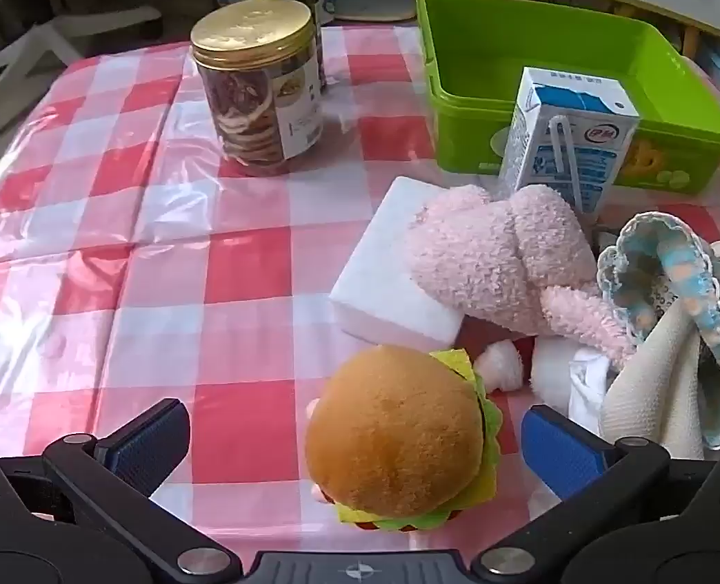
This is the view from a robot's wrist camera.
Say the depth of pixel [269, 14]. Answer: In this image, the depth of pixel [269, 14] is roughly 12.1 in.
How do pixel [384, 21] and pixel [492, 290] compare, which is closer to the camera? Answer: Depth-wise, of pixel [384, 21] and pixel [492, 290], the nearer is pixel [492, 290].
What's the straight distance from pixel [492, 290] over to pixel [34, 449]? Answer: A straight line from pixel [492, 290] to pixel [34, 449] would be 10.3 in long.
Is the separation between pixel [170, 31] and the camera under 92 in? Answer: yes
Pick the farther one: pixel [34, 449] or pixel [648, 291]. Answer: Ranking pixel [34, 449] and pixel [648, 291] by depth, the farther comes out as pixel [34, 449].
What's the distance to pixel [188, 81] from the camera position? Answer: In camera coordinates, pixel [188, 81] has a depth of 17.7 in.
